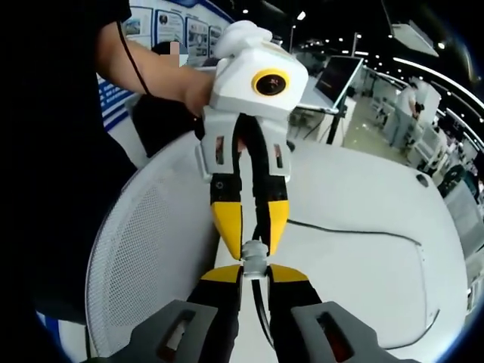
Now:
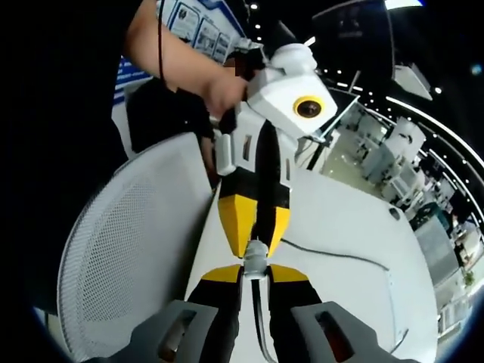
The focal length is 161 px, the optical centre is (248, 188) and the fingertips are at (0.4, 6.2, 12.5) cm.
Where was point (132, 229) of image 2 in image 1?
[151, 234]
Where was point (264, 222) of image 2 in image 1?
[263, 219]
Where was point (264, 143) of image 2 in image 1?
[244, 137]
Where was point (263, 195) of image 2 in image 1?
[258, 190]
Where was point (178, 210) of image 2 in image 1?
[196, 207]
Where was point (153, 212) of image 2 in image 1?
[170, 214]
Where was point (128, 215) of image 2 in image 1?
[145, 222]
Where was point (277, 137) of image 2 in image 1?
[260, 125]
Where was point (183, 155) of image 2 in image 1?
[189, 154]
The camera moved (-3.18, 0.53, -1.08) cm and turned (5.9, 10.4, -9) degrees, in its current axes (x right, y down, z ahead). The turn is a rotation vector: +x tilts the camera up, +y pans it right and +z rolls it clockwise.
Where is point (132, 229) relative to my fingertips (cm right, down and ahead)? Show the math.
Same point in image 1: (151, 234)
Lens distortion: too large to triangulate
Depth by eye: about 19.1 cm
Right of the camera: about -17.7 cm
Down from the camera: about 6.3 cm
Offset = (right, down, depth) - fingertips = (-17.7, 6.3, 19.1) - (0.4, 6.2, 12.5) = (-18.1, 0.1, 6.6) cm
Between the fingers? no
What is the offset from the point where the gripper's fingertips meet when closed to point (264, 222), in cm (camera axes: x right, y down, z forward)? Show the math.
Same point in image 1: (263, 219)
Lens distortion: small
Corrected for the turn = (263, 219) rotated by (-5.9, -10.4, 9) degrees = (227, 236)
Disparity in x = 227 - 264 = -37 px
Pixels from centre = 227 - 248 = -21 px
Depth = (focal length * move right - pixels from centre * move ahead) / disparity = (161 * (-3.18) - (-21) * (-1.08)) / (-37) = (-511.98 - 22.68) / (-37) = -534.66 / (-37) = 14.5 cm
Right of the camera = (x - centre x) * depth / focal length = (264 - 248) * 14.5 / 161 = 1.4 cm
Down from the camera = (y - centre y) * depth / focal length = (222 - 188) * 14.5 / 161 = 3.1 cm
Offset = (right, down, depth) - fingertips = (1.4, 3.1, 14.5) - (0.4, 6.2, 12.5) = (1.0, -3.1, 2.0) cm
Between the fingers? no
